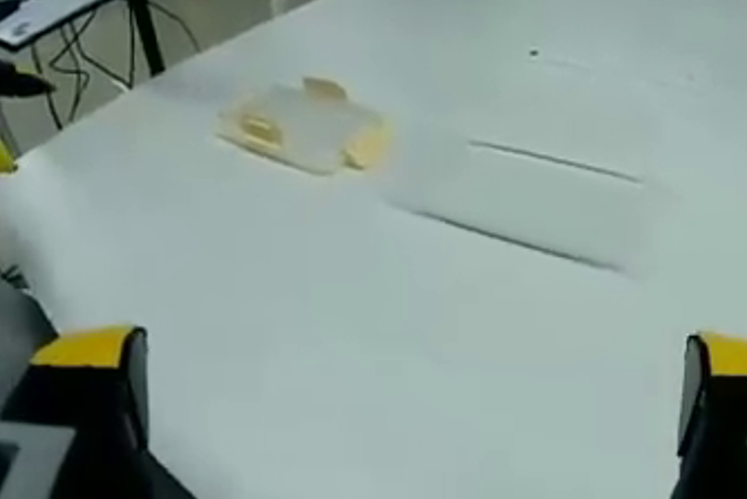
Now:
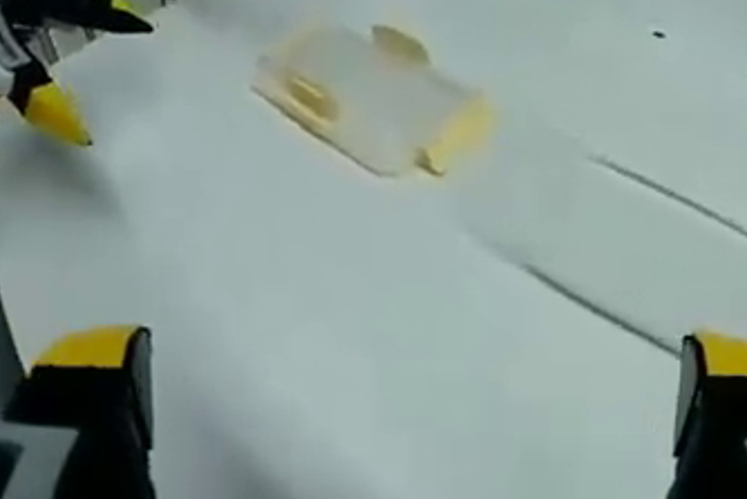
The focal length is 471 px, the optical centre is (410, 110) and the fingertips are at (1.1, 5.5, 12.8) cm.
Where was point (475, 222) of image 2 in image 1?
[391, 195]
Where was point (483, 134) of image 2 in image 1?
[392, 140]
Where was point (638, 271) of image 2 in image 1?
[525, 210]
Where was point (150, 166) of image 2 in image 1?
[129, 206]
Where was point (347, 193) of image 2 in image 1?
[291, 193]
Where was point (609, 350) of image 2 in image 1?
[510, 262]
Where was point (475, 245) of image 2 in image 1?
[392, 209]
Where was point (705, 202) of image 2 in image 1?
[580, 159]
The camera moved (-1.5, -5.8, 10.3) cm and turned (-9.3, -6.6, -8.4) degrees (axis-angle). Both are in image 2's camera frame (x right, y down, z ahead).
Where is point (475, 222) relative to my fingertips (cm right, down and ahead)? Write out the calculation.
Same point in image 1: (391, 195)
Lens distortion: small
Corrected for the turn = (391, 195) rotated by (9.3, 6.6, 8.4) degrees = (439, 118)
Disparity in y = 118 - 222 = -104 px
Pixels from centre = 118 - 110 = 8 px
Depth = (focal length * move down - pixels from centre * move ahead) / disparity = (471 * (-5.8) - 8 * 10.3) / (-104) = (-2731.8 - 82.4) / (-104) = -2814.2 / (-104) = 27.1 cm
Right of the camera ~ 3.8 cm
Down from the camera ~ 6.6 cm
From the fingertips = (right, down, depth) - fingertips = (3.8, 6.6, 27.1) - (1.1, 5.5, 12.8) = (2.7, 1.1, 14.3) cm
Between the fingers? no
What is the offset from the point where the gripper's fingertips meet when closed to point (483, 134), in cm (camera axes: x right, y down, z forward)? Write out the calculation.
Same point in image 1: (392, 140)
Lens distortion: small
Corrected for the turn = (392, 140) rotated by (9.3, 6.6, 8.4) degrees = (448, 65)
Disparity in y = 65 - 134 = -69 px
Pixels from centre = 65 - 110 = -45 px
Depth = (focal length * move down - pixels from centre * move ahead) / disparity = (471 * (-5.8) - (-45) * 10.3) / (-69) = (-2731.8 - (-463.5)) / (-69) = -2268.3 / (-69) = 32.9 cm
Right of the camera = (x - centre x) * depth / focal length = (483 - 410) * 32.9 / 471 = 5.1 cm
Down from the camera = (y - centre y) * depth / focal length = (134 - 110) * 32.9 / 471 = 1.7 cm
From the fingertips = (right, down, depth) - fingertips = (5.1, 1.7, 32.9) - (1.1, 5.5, 12.8) = (4.0, -3.8, 20.1) cm
Between the fingers? no
